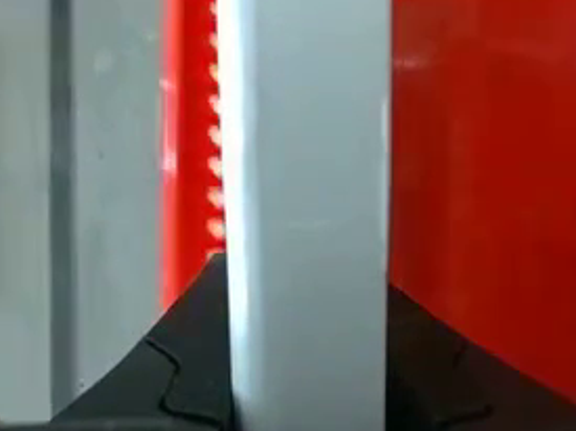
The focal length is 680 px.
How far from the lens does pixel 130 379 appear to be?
0.07 metres

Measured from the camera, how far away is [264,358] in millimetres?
63

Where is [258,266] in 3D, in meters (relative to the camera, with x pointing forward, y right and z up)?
(0.062, -0.003, -0.005)

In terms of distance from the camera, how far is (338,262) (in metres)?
0.06

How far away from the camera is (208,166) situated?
0.19 metres

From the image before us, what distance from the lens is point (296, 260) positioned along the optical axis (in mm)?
62

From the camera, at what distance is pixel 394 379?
7.1 centimetres

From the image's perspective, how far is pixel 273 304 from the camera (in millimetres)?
62

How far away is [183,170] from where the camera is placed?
7.45 inches

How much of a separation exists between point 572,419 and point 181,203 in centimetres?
14.0

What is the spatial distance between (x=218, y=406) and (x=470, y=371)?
0.03 meters

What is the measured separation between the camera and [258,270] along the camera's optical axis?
6.2 centimetres

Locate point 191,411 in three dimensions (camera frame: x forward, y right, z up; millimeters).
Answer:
(61, -9, -17)

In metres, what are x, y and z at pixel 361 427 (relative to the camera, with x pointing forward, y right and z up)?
(0.066, 0.007, -0.020)
